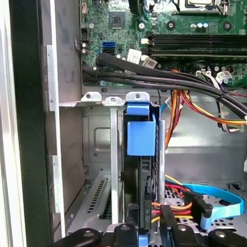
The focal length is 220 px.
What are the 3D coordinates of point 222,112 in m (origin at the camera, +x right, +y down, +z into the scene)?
(0.115, -0.013, 0.243)

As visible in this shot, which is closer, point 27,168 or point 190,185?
point 27,168

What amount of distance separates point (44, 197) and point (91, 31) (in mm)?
223

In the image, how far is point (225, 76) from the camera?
0.895 ft

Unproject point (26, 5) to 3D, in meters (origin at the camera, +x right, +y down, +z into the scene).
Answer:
(-0.062, -0.075, 0.140)

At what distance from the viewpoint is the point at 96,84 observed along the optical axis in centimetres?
29.6

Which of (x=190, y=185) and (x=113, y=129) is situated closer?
(x=113, y=129)

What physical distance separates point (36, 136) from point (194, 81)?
16.9 cm

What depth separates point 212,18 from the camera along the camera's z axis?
10.96 inches

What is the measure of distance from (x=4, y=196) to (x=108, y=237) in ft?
1.021

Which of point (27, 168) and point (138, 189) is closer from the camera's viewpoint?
point (27, 168)

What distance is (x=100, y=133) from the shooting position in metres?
0.323

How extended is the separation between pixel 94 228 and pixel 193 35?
0.254 metres

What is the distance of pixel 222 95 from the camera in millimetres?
228

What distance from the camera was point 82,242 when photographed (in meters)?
0.096

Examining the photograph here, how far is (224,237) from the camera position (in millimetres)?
96

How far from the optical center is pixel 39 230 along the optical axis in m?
0.158

